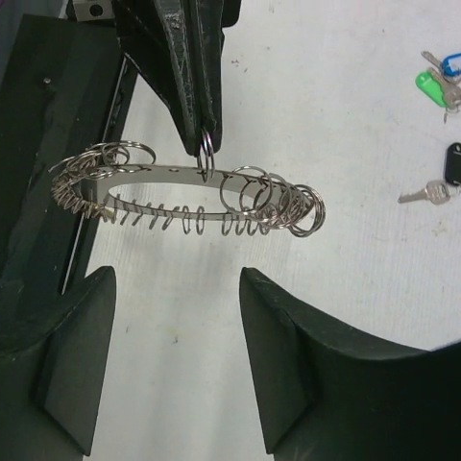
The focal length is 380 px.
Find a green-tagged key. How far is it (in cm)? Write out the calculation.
Location: (429, 86)
Edges: (418, 74), (447, 106)
Size in pixels = √((447 − 418)² + (106 − 74)²) = 43 px
Real size ≈ 4.7 cm
Distance = focal length × real size ÷ size in pixels = 380 × 4.7 ÷ 43 = 41.5 cm
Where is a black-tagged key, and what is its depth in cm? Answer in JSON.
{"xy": [455, 170], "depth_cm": 39.2}
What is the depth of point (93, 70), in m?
0.442
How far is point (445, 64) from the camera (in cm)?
41.6
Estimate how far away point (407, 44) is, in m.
0.429
